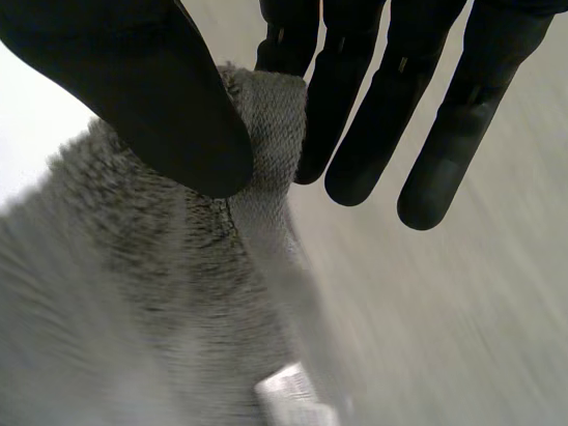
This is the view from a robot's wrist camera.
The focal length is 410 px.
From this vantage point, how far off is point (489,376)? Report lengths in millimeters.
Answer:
Around 570 mm.
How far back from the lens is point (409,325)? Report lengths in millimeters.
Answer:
It's about 590 mm away.
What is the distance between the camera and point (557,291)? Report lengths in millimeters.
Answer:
The depth is 531 mm.
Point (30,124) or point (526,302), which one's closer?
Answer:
That's point (30,124).
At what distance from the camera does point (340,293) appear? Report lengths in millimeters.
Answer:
It's roughly 611 mm from the lens.
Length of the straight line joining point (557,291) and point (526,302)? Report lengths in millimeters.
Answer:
Around 41 mm.
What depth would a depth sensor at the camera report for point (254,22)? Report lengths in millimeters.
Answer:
Roughly 586 mm.
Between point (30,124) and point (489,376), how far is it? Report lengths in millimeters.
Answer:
Around 630 mm, point to point.
